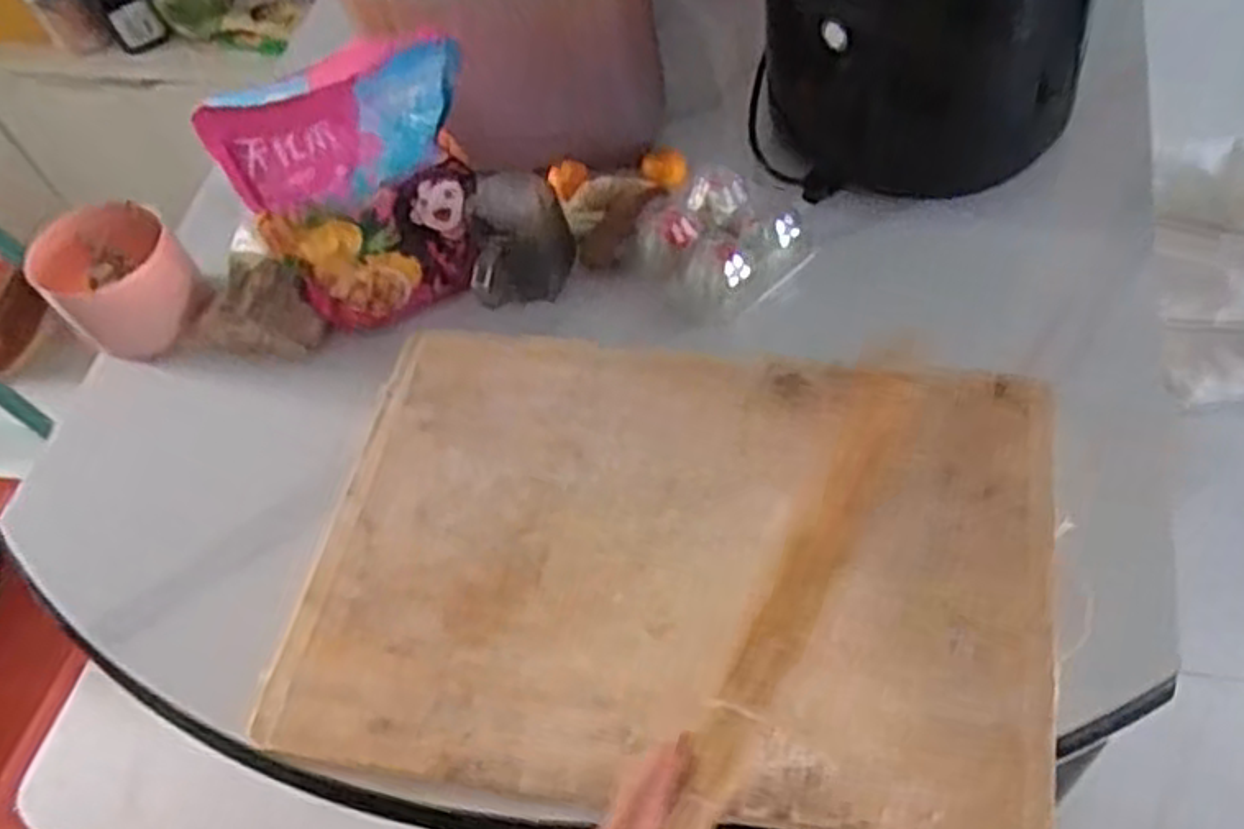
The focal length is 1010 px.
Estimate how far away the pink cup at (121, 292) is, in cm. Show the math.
Edge pixels: (53, 220), (172, 346)
True span ≈ 13.9 cm
Apparent span = √((172 − 53)² + (346 − 220)²) = 173 px
Depth = focal length × true span / apparent span = 1010 × 13.9 / 173 = 81.2 cm
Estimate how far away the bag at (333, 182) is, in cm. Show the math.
Edge pixels: (206, 151), (459, 46)
True span ≈ 19.9 cm
Apparent span = √((459 − 206)² + (151 − 46)²) = 274 px
Depth = focal length × true span / apparent span = 1010 × 19.9 / 274 = 73.4 cm
